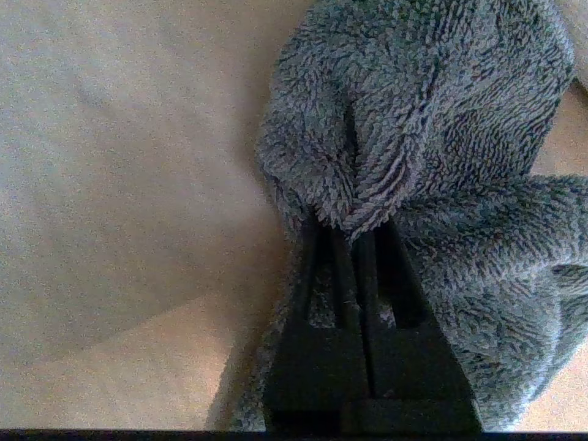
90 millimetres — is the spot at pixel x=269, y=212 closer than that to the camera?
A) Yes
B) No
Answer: B
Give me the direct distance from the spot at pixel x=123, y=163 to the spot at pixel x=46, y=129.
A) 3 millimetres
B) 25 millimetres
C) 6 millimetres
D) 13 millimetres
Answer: B
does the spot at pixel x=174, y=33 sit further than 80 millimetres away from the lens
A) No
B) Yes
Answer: B
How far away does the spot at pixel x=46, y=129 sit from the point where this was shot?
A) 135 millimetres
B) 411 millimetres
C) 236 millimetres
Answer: A
